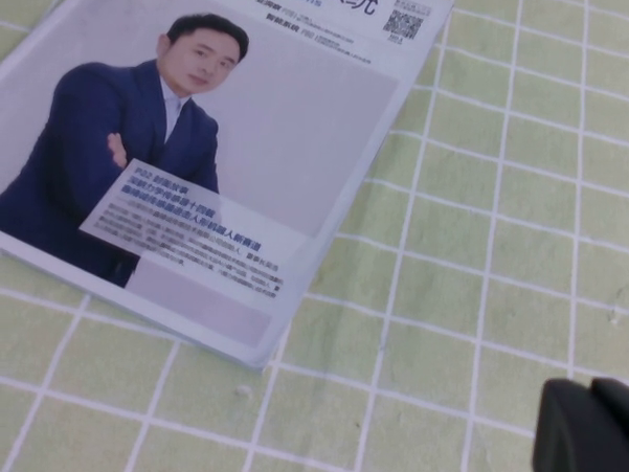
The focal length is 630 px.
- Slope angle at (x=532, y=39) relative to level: 0°
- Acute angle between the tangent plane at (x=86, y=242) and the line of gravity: 88°
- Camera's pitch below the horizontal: 60°
